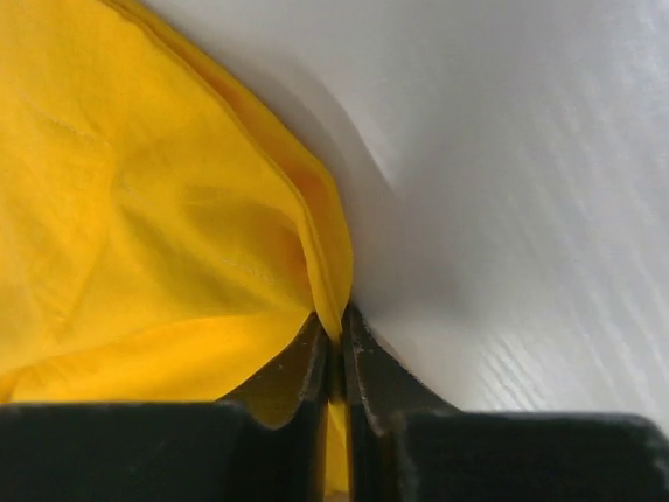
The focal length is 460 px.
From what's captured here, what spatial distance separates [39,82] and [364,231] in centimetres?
10.2

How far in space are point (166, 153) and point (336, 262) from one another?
0.06 m

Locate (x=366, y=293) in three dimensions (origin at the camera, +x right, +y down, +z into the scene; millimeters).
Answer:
(10, 13, 138)

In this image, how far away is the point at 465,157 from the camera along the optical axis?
0.10m

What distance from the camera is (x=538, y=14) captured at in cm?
7.5

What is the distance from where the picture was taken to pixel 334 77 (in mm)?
98

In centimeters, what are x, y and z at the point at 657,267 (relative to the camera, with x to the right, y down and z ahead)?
(7.0, 0.4, 9.6)

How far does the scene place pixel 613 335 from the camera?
112 millimetres

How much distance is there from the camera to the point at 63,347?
193 millimetres

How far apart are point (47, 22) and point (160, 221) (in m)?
0.06

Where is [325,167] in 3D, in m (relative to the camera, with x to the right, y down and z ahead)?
(-0.002, -0.021, 0.115)

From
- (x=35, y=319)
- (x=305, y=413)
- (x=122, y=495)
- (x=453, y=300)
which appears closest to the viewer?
(x=122, y=495)

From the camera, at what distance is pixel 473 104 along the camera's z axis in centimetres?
9.0

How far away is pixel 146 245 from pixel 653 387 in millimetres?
151

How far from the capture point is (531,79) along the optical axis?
0.08 meters

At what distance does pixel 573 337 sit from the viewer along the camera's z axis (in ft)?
0.39

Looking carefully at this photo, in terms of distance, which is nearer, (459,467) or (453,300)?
(459,467)

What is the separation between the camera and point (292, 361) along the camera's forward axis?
9.6 cm

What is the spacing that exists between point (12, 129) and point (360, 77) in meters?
0.12

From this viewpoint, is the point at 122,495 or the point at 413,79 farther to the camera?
the point at 413,79

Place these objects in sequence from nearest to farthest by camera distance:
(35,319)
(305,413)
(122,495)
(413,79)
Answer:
(122,495)
(305,413)
(413,79)
(35,319)

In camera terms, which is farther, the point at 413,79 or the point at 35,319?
the point at 35,319

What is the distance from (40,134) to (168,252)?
0.05 m
